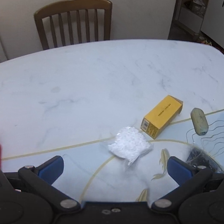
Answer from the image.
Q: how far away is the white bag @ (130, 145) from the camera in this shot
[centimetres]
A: around 22 centimetres
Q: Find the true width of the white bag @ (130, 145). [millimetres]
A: around 44 millimetres
